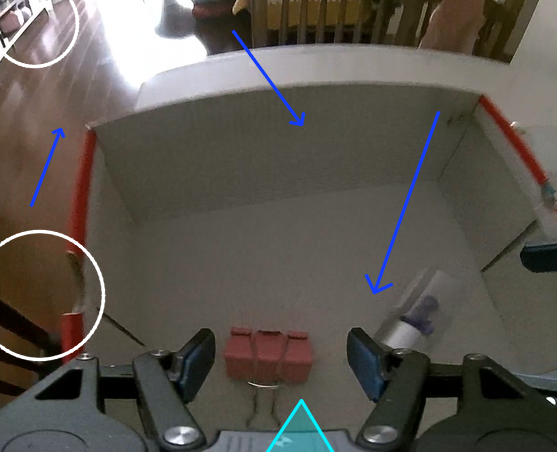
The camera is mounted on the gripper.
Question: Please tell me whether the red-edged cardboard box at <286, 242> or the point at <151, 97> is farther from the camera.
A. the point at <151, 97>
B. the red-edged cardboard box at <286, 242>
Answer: A. the point at <151, 97>

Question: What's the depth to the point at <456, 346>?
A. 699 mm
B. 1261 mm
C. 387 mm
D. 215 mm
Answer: D. 215 mm

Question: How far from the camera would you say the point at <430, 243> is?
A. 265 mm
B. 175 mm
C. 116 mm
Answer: A. 265 mm

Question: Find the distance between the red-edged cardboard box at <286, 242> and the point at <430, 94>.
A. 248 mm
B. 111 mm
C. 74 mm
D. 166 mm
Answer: D. 166 mm

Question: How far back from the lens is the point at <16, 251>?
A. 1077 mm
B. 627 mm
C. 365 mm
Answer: A. 1077 mm

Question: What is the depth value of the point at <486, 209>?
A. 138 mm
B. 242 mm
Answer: B. 242 mm

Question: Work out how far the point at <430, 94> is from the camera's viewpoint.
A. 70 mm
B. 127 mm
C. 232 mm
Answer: C. 232 mm

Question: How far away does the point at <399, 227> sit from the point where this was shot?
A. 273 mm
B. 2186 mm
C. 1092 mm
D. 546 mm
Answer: A. 273 mm

